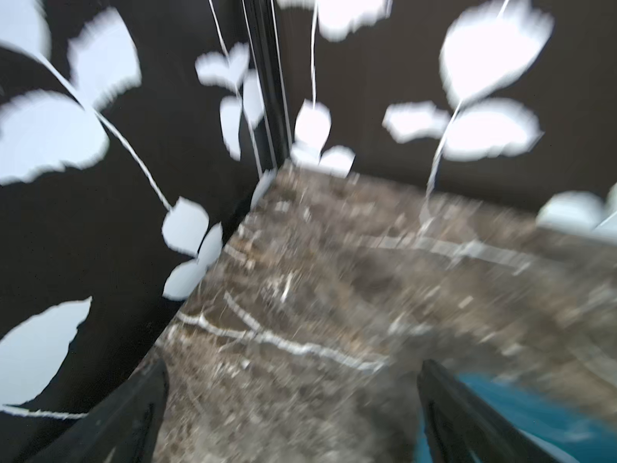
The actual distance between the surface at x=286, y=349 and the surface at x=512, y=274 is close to 12.4in.
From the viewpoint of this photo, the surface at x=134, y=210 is 11.4in away.
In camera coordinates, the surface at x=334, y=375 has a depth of 12.2in.
